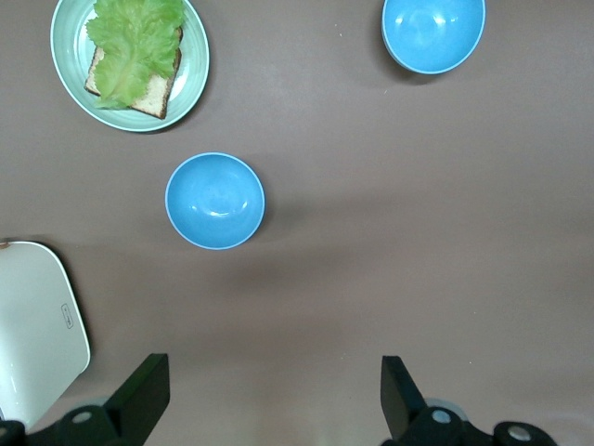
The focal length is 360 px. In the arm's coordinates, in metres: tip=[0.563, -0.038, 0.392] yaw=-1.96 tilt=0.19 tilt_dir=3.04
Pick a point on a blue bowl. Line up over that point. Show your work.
Blue bowl: at (213, 194)
Where the gripper would land: (278, 199)
Offset right in the picture ~ -0.093 m
Offset up in the picture ~ 0.014 m
Picture right, in the arm's axes = (cos(yaw), sin(yaw)) = (cos(-1.96), sin(-1.96)) = (-0.379, -0.925)
Picture up, in the arm's axes = (-sin(yaw), cos(yaw)) = (0.925, -0.379)
Move = offset right * picture right + offset up * picture up = -0.093 * (-0.379, -0.925) + 0.014 * (0.925, -0.379) = (0.048, 0.081) m
New position = tip + move = (0.563, -0.038) + (0.048, 0.081) = (0.611, 0.043) m
Distance to move = sqrt(0.048**2 + 0.081**2) = 0.094 m
Lined up before moving (within 0.02 m)? 0.094 >= 0.02, so no
